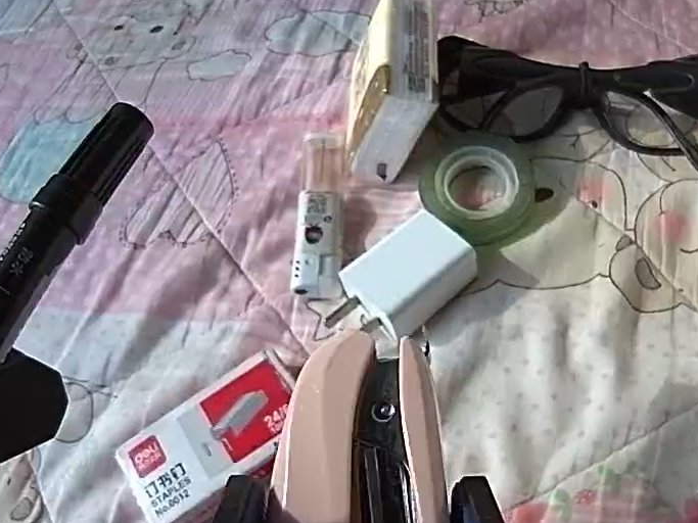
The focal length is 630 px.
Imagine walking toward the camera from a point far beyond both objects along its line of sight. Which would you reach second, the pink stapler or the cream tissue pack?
the pink stapler
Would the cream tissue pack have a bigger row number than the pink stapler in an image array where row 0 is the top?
no
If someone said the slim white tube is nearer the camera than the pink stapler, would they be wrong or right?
wrong
